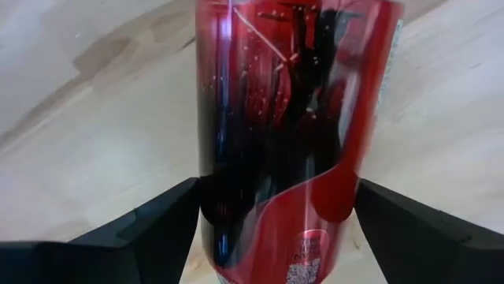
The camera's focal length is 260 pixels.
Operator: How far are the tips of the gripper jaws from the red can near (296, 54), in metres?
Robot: 0.058 m.
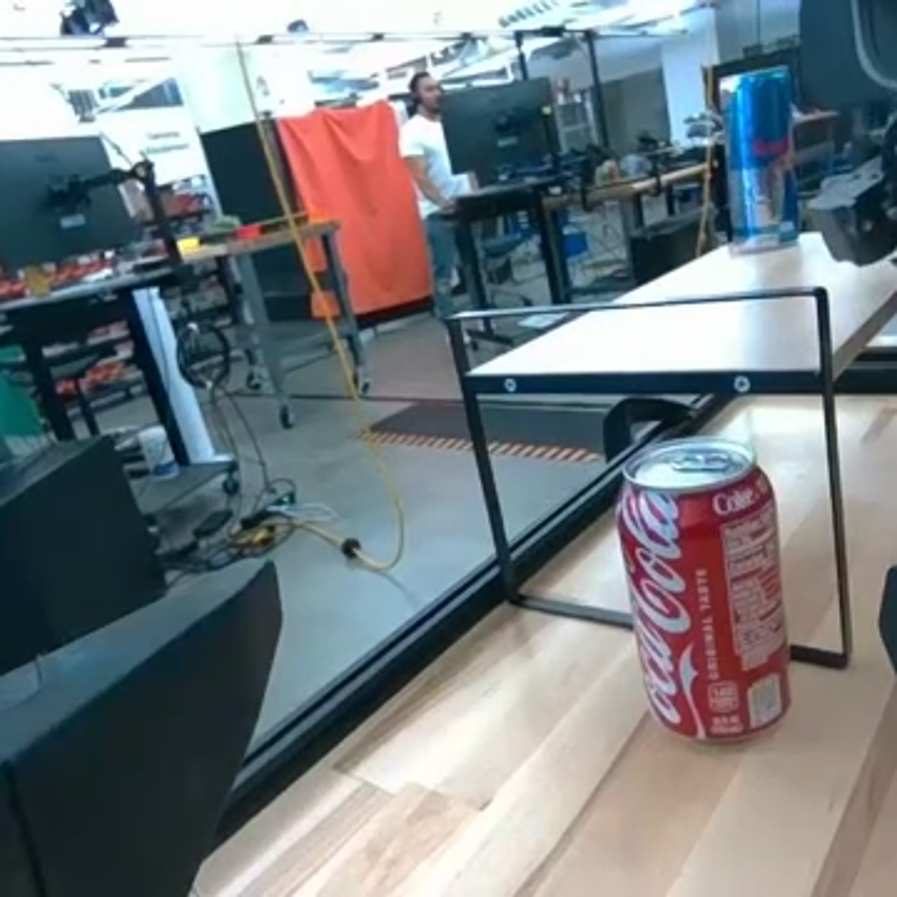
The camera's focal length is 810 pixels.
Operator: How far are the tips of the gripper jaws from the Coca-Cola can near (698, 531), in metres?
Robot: 0.210 m.
